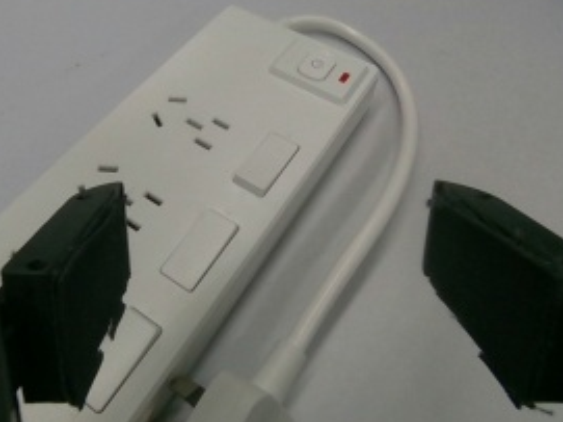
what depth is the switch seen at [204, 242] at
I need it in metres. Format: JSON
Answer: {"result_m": 0.159}
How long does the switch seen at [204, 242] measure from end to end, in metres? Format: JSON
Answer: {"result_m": 0.029}
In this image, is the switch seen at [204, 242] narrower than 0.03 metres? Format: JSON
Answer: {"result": true}
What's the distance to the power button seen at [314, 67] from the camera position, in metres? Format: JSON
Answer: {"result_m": 0.203}
